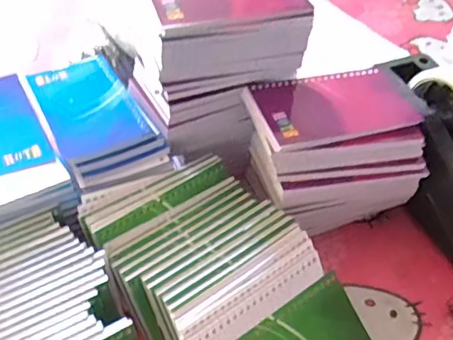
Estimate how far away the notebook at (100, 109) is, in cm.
47.9
